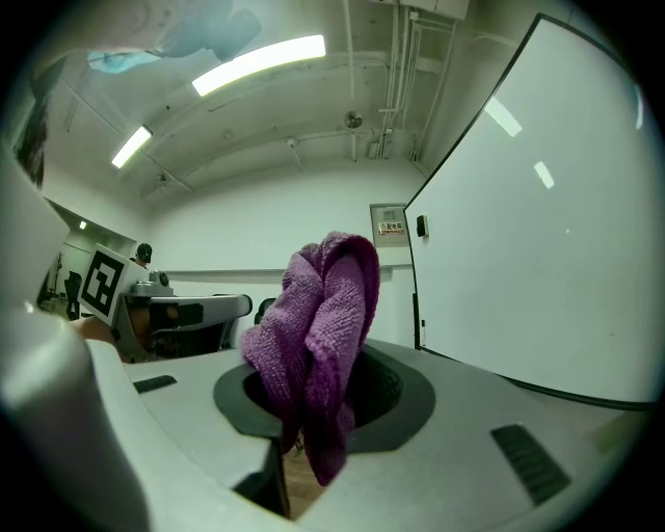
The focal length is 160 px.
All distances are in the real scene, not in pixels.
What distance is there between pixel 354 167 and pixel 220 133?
6.490 ft

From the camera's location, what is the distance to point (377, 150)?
175.5cm

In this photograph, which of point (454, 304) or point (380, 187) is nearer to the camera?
point (454, 304)

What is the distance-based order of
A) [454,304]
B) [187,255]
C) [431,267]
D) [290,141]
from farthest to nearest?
[187,255] → [290,141] → [431,267] → [454,304]

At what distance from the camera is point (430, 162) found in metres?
1.550

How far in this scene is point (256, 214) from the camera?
198.7 cm

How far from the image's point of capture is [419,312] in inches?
32.15

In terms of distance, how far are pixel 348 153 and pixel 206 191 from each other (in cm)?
254.5

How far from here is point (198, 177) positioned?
210.7 centimetres

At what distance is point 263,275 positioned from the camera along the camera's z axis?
1851 mm

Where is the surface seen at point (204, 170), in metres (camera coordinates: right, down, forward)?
(-1.997, -1.526, 2.009)

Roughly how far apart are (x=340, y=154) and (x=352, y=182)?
1.743 feet

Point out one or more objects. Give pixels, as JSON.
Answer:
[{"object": "whiteboard", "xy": [540, 209]}]

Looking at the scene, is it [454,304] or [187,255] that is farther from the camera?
[187,255]

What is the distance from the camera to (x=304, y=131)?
1.632m

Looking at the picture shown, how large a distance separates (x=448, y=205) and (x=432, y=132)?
165.7 centimetres

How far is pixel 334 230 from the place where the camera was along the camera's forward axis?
1.761 m

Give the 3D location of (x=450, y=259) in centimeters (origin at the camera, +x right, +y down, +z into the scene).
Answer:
(57.5, -1.2, 59.1)
